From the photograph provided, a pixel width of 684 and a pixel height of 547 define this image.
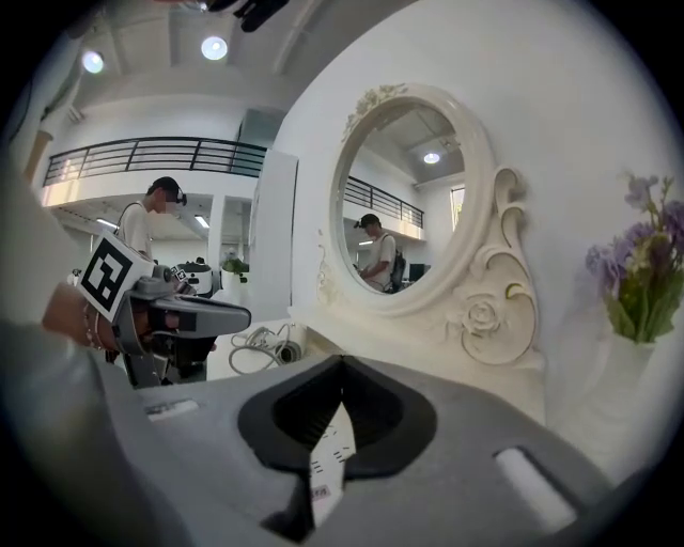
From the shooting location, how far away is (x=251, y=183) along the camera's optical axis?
2.698 m

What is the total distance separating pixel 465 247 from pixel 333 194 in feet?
1.642

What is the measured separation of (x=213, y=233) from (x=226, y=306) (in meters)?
3.168

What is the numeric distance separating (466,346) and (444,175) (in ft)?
1.117

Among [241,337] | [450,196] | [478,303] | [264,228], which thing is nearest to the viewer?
[478,303]

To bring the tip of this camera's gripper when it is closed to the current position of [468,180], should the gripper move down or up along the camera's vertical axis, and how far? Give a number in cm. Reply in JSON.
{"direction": "up", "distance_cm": 21.2}

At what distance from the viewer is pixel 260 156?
9.260 feet

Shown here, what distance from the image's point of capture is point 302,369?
8.4 cm

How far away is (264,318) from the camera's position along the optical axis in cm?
102.6

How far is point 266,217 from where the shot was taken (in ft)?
3.308

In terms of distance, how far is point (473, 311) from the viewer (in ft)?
0.664

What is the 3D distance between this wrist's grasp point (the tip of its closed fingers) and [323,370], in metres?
0.023

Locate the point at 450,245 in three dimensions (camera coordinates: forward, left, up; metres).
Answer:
(0.245, -0.185, 0.049)

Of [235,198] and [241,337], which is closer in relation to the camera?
[241,337]

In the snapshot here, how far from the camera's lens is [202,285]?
171.2 centimetres

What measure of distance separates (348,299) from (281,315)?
2.540 ft

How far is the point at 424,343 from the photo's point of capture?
288 mm

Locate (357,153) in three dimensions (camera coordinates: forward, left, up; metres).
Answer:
(0.530, -0.056, 0.459)

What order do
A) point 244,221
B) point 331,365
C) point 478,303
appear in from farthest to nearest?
point 244,221
point 478,303
point 331,365

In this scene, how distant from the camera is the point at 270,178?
1.003 meters

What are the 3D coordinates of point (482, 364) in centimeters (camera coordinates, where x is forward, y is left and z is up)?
(19.1, -22.7, -14.9)

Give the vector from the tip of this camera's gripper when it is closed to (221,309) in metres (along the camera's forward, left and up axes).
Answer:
(0.035, 0.118, 0.016)

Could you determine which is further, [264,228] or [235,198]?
[235,198]

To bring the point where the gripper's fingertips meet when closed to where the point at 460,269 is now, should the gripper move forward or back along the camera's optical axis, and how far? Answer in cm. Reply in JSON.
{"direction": "forward", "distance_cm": 12.4}

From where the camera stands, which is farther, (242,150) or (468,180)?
(242,150)

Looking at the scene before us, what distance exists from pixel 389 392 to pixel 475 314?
0.225m

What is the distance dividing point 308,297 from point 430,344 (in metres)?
0.666
